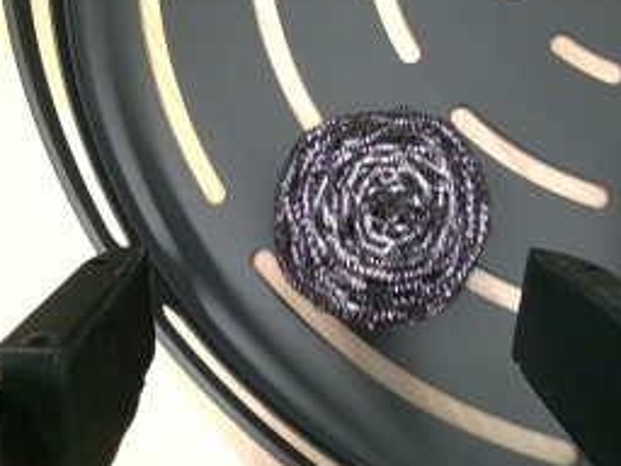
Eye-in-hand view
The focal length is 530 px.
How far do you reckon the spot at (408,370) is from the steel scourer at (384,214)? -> Close to 6.1 cm.
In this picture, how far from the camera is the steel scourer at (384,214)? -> The depth is 13.5 cm.
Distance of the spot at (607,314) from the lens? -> Roughly 7.6 cm from the viewpoint.
